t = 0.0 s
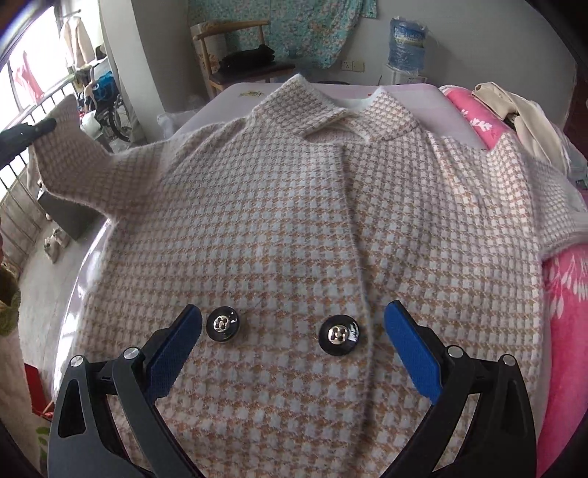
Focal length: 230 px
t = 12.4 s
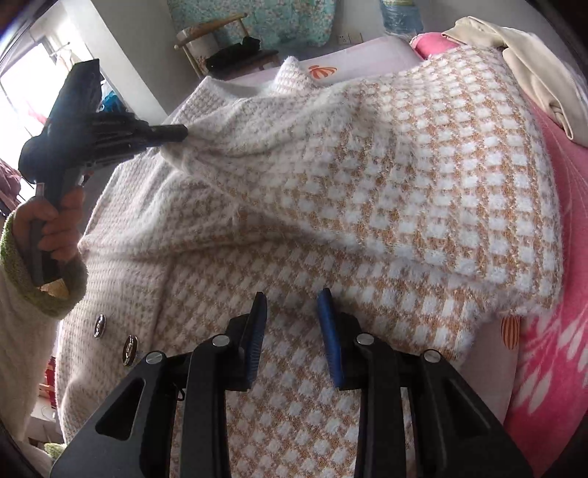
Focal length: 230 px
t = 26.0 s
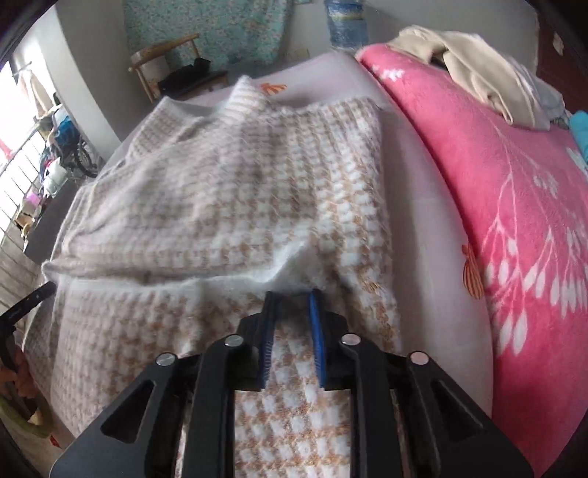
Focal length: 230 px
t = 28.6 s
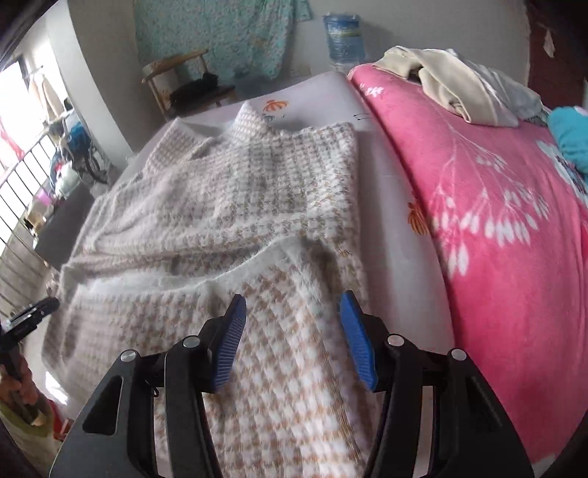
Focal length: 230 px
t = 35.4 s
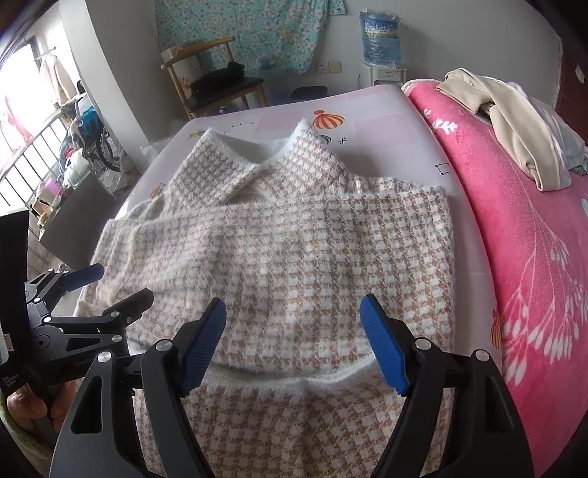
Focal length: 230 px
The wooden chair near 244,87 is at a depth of 88.3 cm.
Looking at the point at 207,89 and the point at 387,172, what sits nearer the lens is the point at 387,172.
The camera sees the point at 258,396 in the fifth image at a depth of 13.6 cm.
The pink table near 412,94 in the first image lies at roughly 37.3 cm from the camera.
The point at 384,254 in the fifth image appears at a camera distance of 19.0 cm.
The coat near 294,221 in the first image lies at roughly 19.0 cm from the camera.
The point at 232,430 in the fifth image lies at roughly 12.3 cm from the camera.
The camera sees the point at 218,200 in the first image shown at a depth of 22.1 cm.
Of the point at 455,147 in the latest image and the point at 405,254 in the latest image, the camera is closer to the point at 405,254 in the latest image.
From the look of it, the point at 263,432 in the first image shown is 10.1 cm from the camera.
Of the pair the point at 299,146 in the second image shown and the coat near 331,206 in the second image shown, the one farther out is the point at 299,146 in the second image shown.
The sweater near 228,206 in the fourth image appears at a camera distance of 22.0 cm.
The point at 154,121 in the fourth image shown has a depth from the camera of 134.0 cm.
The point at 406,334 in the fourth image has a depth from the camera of 13.6 cm.
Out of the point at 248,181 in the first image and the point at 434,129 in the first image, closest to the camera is the point at 248,181 in the first image.
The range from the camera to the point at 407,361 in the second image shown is 6.6 cm.
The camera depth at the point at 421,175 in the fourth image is 20.7 cm.
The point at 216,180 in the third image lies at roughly 16.7 cm from the camera.
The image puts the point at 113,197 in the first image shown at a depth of 20.7 cm.
